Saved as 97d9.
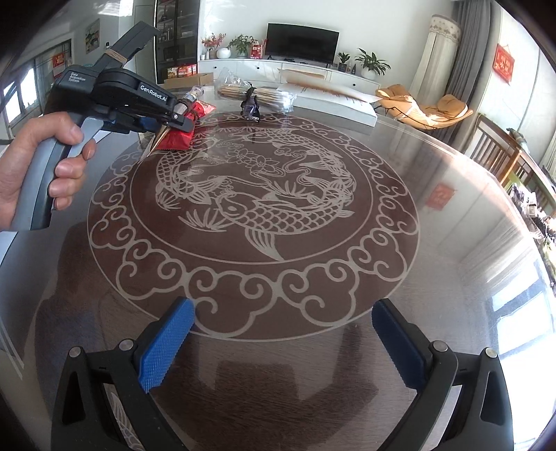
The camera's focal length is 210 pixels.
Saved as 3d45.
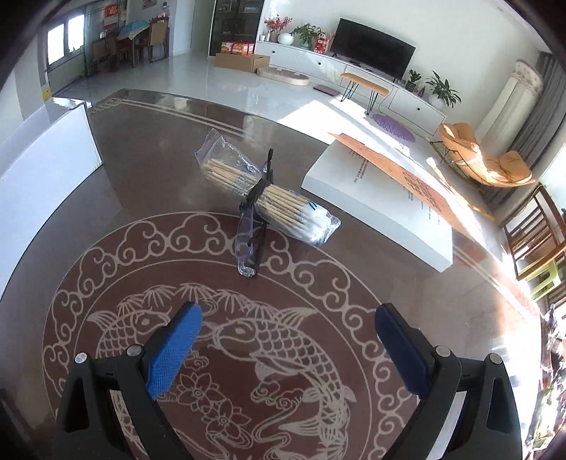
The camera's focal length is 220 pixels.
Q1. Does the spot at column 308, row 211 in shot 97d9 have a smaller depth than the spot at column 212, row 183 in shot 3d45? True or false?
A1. True

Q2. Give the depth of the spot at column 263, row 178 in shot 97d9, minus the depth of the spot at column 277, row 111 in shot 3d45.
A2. -1255 millimetres

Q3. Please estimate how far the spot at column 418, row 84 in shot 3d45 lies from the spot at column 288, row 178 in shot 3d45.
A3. 2639 millimetres

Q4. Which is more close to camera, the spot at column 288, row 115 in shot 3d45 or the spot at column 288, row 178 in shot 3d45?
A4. The spot at column 288, row 178 in shot 3d45

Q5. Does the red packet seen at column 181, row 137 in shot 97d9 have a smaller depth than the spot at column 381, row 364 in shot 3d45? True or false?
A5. False

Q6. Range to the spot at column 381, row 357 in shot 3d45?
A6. 162 millimetres

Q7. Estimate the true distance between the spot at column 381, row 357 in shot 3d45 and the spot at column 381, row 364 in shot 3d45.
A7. 8 millimetres

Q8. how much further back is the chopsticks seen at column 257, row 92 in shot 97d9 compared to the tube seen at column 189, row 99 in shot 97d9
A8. 57 millimetres

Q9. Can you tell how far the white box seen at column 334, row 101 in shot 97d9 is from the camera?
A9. 339 millimetres

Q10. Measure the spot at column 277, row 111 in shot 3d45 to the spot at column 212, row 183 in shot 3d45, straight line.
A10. 1535 millimetres

